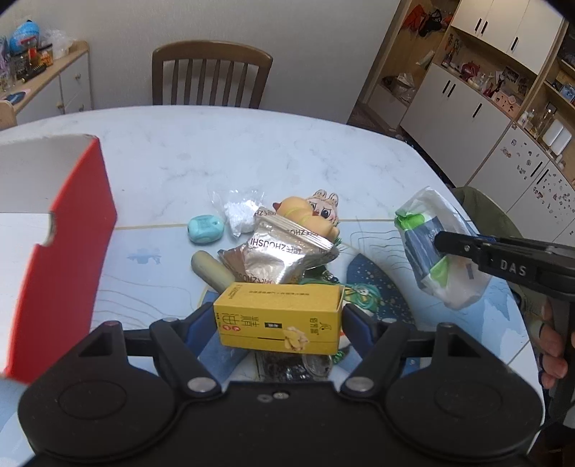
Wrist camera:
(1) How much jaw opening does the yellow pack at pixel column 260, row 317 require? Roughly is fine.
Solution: I'd say 4 cm.
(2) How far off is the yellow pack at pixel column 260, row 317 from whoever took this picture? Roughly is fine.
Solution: 13 cm, roughly.
